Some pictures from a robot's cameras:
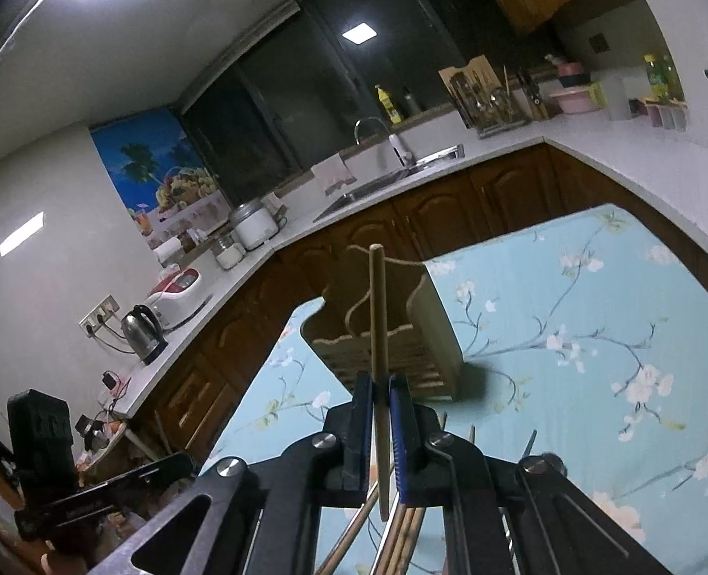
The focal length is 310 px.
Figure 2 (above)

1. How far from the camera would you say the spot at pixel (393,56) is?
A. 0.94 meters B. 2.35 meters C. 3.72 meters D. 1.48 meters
D. 1.48 meters
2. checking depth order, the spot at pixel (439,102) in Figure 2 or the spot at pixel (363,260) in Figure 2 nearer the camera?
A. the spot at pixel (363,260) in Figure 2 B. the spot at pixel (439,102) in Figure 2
A. the spot at pixel (363,260) in Figure 2
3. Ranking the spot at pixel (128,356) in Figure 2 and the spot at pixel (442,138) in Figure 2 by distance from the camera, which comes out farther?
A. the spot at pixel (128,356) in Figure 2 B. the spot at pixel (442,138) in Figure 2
B. the spot at pixel (442,138) in Figure 2
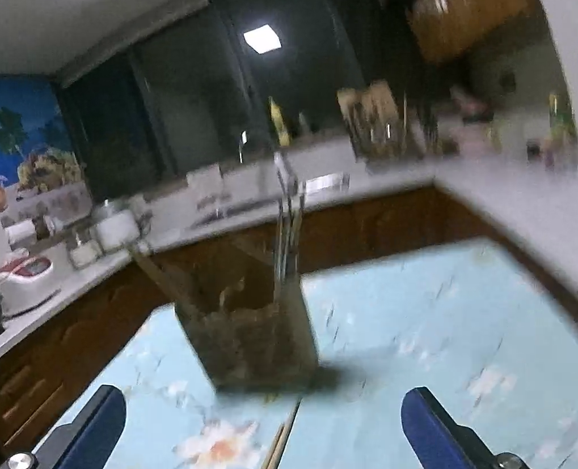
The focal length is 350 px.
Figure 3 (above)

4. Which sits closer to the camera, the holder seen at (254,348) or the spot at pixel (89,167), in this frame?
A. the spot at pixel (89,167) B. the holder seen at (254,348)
B. the holder seen at (254,348)
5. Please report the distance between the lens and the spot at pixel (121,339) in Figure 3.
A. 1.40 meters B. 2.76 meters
A. 1.40 meters
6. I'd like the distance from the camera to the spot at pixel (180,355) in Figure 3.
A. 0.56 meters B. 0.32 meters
A. 0.56 meters
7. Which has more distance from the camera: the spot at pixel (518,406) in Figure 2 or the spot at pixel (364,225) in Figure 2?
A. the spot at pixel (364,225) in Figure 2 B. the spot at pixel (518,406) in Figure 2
A. the spot at pixel (364,225) in Figure 2
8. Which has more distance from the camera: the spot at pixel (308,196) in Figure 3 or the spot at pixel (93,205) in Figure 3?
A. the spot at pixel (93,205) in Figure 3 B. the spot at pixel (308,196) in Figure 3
A. the spot at pixel (93,205) in Figure 3
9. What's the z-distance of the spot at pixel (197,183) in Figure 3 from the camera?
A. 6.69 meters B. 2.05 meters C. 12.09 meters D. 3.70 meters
B. 2.05 meters
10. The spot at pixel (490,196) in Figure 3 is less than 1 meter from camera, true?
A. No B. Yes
B. Yes
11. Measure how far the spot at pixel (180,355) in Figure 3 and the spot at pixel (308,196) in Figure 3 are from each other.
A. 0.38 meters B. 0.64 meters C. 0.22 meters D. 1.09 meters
D. 1.09 meters
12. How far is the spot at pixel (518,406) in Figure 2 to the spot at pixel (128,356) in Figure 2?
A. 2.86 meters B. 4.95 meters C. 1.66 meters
C. 1.66 meters
